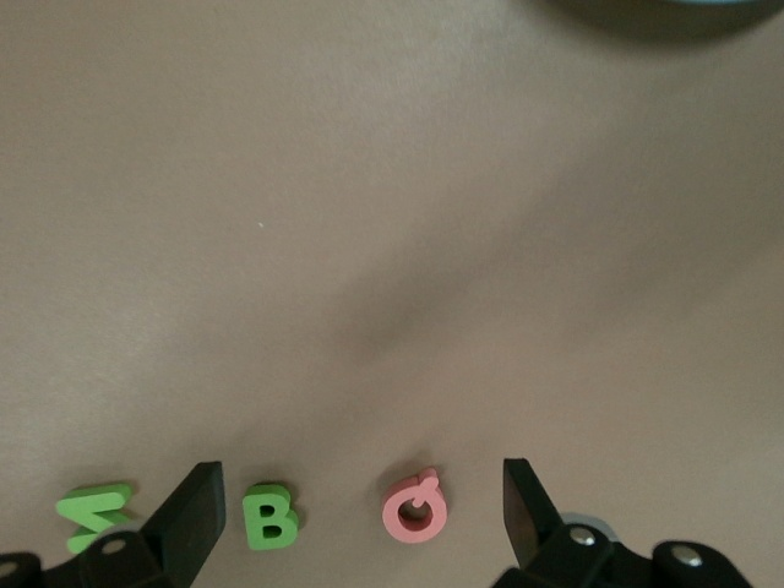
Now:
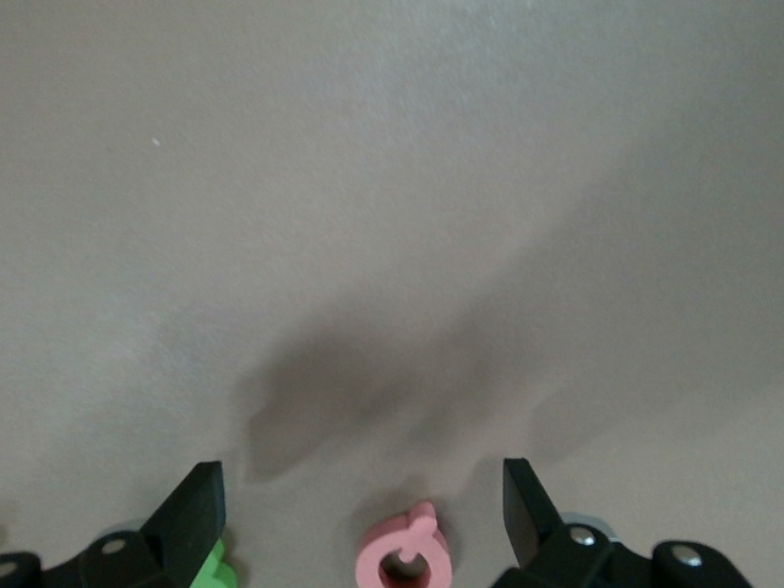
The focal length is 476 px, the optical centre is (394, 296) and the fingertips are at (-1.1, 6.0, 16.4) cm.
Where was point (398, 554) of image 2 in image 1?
[411, 502]
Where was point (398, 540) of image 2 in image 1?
[412, 493]
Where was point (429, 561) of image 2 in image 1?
[432, 507]
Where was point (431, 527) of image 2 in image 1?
[434, 484]
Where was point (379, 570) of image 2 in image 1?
[398, 513]
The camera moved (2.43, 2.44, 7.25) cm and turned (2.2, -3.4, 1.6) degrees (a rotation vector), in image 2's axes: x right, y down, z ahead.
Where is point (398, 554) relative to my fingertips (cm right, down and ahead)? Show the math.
Same point in image 1: (411, 502)
Lens distortion: small
With the camera's turn undone = (411, 502) rotated by (-2.2, 3.4, -1.6) degrees = (446, 524)
Disparity in x = 446 - 398 = 48 px
Pixels from centre = 446 - 394 = 52 px
Depth = (focal length * move right - pixels from centre * move ahead) / disparity = (476 * 2.43 - 52 * 7.25) / 48 = (1156.68 - 377) / 48 = 779.68 / 48 = 16.2 cm
Right of the camera = (x - centre x) * depth / focal length = (398 - 394) * 16.2 / 476 = 0.1 cm
Down from the camera = (y - centre y) * depth / focal length = (554 - 296) * 16.2 / 476 = 8.8 cm
From the fingertips = (right, down, depth) - fingertips = (0.1, 8.8, 16.2) - (-1.1, 6.0, 16.4) = (1.2, 2.8, -0.2) cm
Between the fingers? no
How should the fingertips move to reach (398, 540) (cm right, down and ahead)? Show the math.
Same point in image 1: (412, 493)
Lens distortion: small
With the camera's turn undone = (412, 493) rotated by (-2.2, 3.4, -1.6) degrees = (447, 515)
Disparity in x = 447 - 398 = 49 px
Pixels from centre = 447 - 394 = 53 px
Depth = (focal length * move right - pixels from centre * move ahead) / disparity = (476 * 2.43 - 53 * 7.25) / 49 = (1156.68 - 384.25) / 49 = 772.43 / 49 = 15.8 cm
Right of the camera = (x - centre x) * depth / focal length = (398 - 394) * 15.8 / 476 = 0.1 cm
Down from the camera = (y - centre y) * depth / focal length = (540 - 296) * 15.8 / 476 = 8.1 cm
From the fingertips = (right, down, depth) - fingertips = (0.1, 8.1, 15.8) - (-1.1, 6.0, 16.4) = (1.2, 2.1, -0.6) cm
Between the fingers? no
